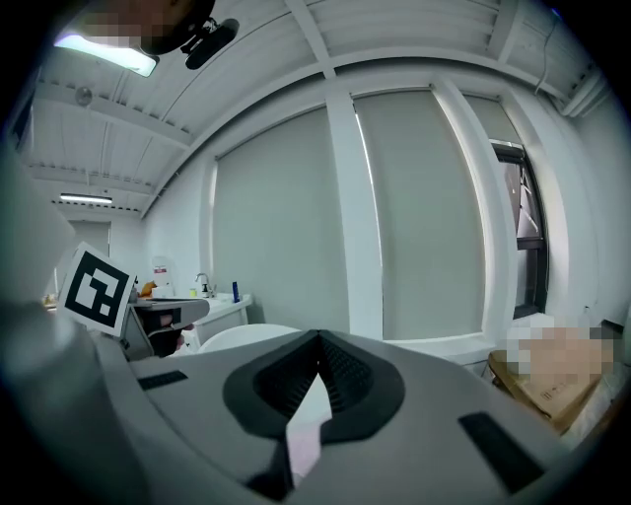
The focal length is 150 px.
The range from the camera to pixel (306, 180) is 116.2 centimeters.
A string stretched from pixel (289, 240) to pixel (326, 290) would measure 50.8 centimeters.
The photo places pixel (194, 159) at a depth of 164.5 centimeters.
In the real scene, pixel (408, 319) and pixel (194, 159) are separated by 325.0 centimeters, point to point.
Measured from the camera, the closer of pixel (255, 171) and pixel (408, 319) is pixel (408, 319).
Relative to the camera, pixel (315, 256) sits at a depth of 113.5 centimeters.
The z-distance from the camera to pixel (326, 290) is 110.6 centimeters.
Pixel (289, 240) appears at a camera distance of 121.8 centimeters.
